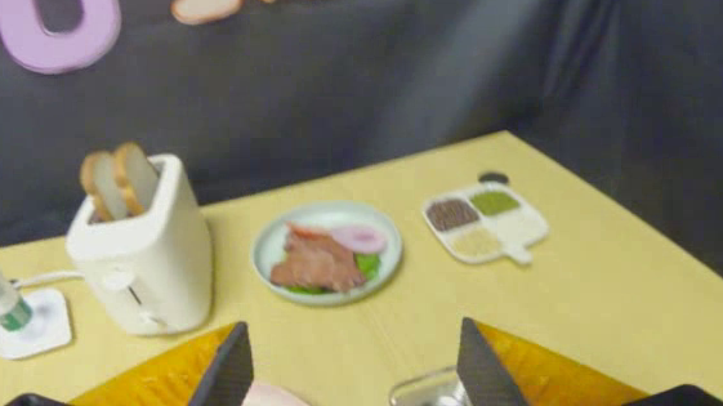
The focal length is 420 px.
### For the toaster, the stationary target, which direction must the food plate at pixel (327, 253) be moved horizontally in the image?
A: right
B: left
B

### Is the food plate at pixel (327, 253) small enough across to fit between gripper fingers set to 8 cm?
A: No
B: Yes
A

